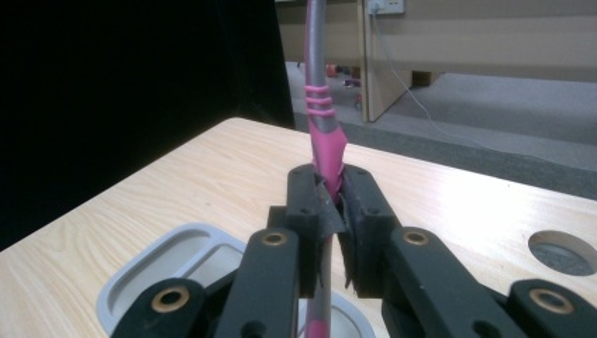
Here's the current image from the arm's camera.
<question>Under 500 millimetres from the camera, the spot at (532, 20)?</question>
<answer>no</answer>
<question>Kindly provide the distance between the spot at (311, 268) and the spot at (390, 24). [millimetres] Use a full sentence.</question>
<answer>The segment joining the spot at (311, 268) and the spot at (390, 24) has a length of 1584 millimetres.</answer>
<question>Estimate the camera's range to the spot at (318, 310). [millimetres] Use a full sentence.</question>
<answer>Along the camera's viewing axis, the spot at (318, 310) is 86 millimetres out.</answer>
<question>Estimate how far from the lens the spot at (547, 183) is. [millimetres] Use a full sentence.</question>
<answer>Measured from the camera, the spot at (547, 183) is 1173 millimetres away.</answer>
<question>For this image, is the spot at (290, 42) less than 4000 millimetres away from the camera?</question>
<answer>yes</answer>
